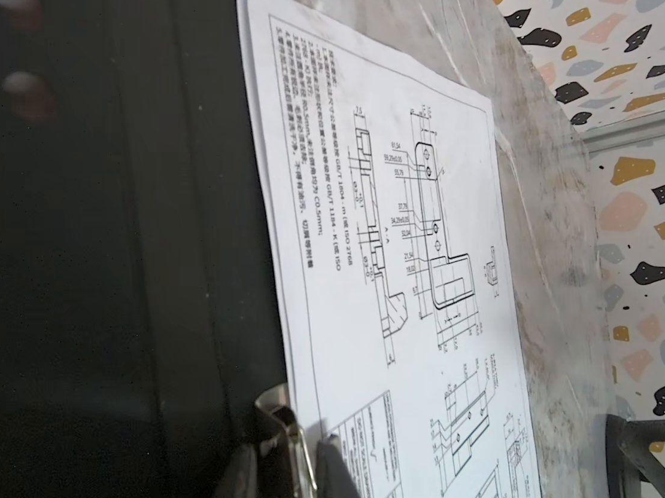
how do i move the hand so it points straight at the drawing sheet at x=371, y=135, left/right and up/down -> right 3.6 cm, up 5.2 cm
In this picture, how far from the camera is the drawing sheet at x=371, y=135? -> around 15.5 cm
